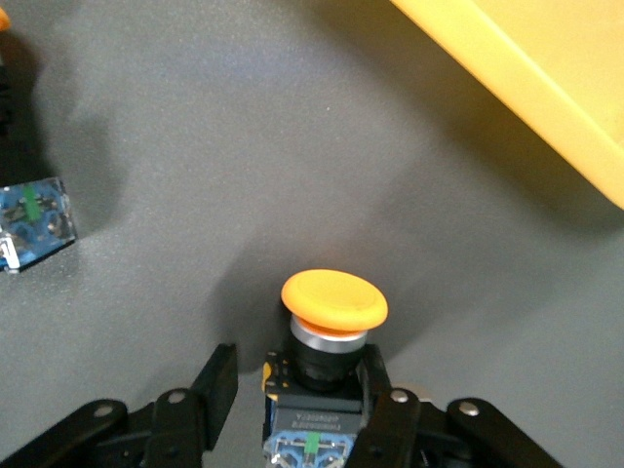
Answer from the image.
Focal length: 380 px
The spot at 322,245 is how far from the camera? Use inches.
6.0 inches
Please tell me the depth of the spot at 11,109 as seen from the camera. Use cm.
11.5 centimetres
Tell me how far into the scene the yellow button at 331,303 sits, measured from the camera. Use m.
0.129 metres
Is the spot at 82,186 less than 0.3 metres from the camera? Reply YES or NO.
YES
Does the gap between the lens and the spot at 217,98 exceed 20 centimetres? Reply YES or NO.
NO
